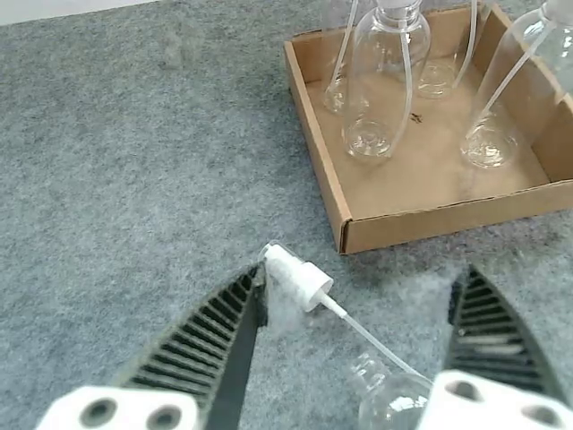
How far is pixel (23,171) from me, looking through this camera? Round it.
29 centimeters
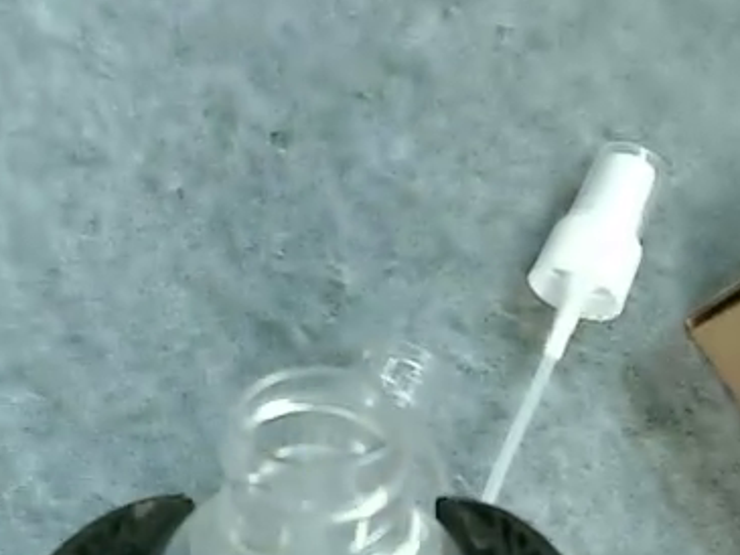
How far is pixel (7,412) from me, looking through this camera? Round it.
21 centimeters
